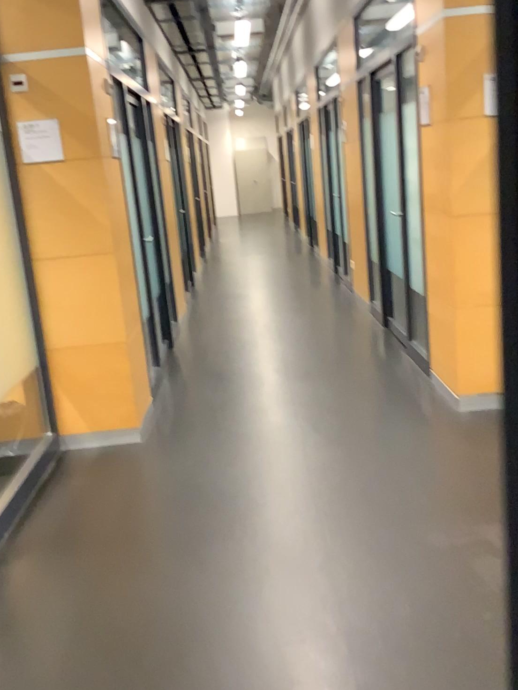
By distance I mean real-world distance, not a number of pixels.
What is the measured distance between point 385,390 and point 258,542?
1.98 metres

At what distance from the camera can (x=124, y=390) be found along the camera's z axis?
4116 mm

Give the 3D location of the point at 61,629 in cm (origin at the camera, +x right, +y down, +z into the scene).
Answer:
(-66, 95, 252)

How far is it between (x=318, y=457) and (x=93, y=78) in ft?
7.48

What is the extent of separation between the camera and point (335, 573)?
2722 millimetres

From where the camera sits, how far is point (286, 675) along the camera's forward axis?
2218 mm

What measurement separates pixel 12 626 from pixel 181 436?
1.83 meters

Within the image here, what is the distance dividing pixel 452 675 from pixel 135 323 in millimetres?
2514

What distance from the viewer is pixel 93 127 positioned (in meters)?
3.83

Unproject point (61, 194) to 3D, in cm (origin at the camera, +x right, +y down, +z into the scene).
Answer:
(-103, -79, 386)

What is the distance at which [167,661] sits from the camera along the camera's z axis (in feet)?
7.61

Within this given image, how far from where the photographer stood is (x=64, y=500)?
11.6 ft

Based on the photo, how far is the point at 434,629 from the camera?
7.71ft

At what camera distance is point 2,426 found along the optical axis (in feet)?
13.6

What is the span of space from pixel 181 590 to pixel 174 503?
0.75 m

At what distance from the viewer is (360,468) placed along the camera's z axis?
363cm

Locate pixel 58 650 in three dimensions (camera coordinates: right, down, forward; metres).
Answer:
(-0.64, 0.98, 2.41)
